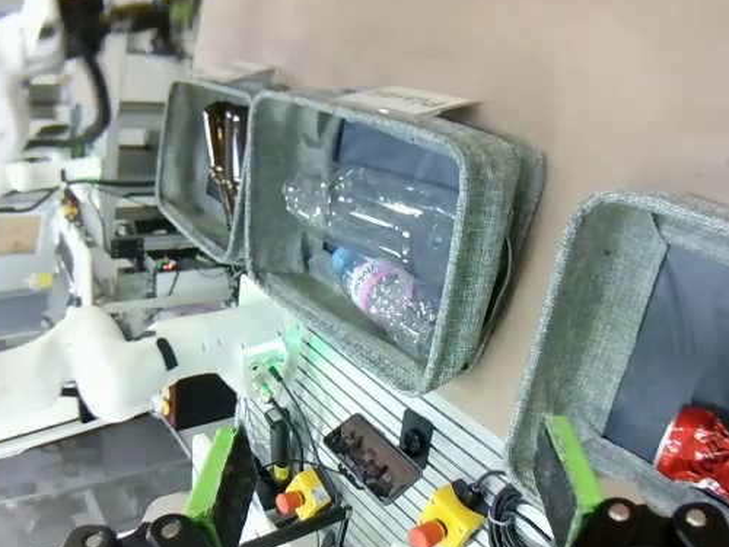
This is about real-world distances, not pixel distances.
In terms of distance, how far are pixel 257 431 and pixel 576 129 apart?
3.085 ft

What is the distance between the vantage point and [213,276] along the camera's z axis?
9.508 feet

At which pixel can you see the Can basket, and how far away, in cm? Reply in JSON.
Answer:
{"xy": [569, 358], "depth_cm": 36.7}

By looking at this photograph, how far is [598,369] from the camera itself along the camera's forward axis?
369 millimetres

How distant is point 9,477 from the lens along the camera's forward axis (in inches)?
127.21

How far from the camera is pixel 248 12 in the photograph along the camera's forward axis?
0.742 m

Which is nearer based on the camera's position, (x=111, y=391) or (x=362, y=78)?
(x=362, y=78)

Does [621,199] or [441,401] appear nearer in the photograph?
[621,199]

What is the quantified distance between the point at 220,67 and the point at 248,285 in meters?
0.450

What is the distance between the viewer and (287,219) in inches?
24.32

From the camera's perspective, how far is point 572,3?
14.16 inches

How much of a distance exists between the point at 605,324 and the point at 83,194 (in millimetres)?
2174

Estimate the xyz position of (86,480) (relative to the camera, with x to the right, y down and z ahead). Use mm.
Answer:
(-2239, 1630, 3607)

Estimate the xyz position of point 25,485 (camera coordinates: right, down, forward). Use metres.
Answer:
(-2.638, 1.597, 3.267)

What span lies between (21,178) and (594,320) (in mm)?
2197

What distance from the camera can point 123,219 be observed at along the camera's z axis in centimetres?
244.9

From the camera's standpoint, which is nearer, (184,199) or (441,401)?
(441,401)

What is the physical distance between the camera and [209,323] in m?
0.939
